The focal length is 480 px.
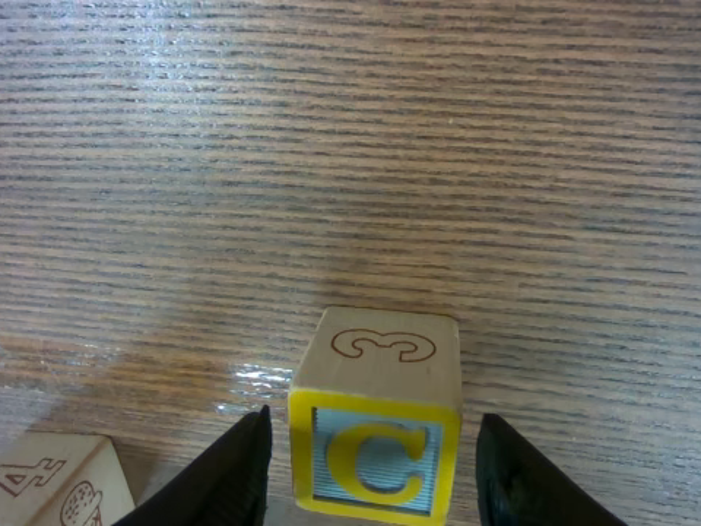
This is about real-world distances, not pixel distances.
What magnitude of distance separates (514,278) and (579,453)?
0.050m

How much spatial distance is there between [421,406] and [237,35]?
0.246ft

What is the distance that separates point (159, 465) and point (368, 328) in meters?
0.084

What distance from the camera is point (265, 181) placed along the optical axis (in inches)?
3.92

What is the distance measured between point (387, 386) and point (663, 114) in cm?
6.9

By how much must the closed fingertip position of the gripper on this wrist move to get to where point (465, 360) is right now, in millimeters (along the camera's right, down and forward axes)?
(22, -12, 13)

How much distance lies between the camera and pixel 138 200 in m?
0.107

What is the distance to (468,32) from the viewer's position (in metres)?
0.082

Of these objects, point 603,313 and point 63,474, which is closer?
point 603,313

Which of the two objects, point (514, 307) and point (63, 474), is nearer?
point (514, 307)

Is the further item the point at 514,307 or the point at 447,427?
the point at 514,307

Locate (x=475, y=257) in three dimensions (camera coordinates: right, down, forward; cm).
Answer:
(2.6, -0.1, 9.8)

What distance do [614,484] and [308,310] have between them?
87mm

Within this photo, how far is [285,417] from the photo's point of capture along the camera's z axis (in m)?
0.124

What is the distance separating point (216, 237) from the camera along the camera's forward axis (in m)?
0.107

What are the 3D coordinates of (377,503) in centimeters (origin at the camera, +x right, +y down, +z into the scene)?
(0.5, 4.4, 8.7)

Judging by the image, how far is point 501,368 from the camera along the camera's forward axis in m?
0.107

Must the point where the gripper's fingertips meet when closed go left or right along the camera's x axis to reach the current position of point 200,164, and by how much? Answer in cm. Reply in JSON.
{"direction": "left", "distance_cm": 3.6}

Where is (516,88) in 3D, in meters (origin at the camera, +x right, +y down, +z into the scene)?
(0.030, -0.032, 0.084)

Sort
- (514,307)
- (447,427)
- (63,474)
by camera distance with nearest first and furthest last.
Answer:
(447,427), (514,307), (63,474)

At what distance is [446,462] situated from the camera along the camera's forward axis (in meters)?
0.081

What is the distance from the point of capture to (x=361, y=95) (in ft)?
0.294

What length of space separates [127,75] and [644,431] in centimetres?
13.7

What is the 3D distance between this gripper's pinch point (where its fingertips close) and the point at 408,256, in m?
0.037

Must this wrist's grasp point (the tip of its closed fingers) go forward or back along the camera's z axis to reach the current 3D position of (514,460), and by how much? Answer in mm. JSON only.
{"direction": "back", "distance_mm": 24}

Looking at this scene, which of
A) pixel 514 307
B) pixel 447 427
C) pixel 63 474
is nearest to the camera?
pixel 447 427

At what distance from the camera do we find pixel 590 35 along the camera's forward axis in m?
0.079
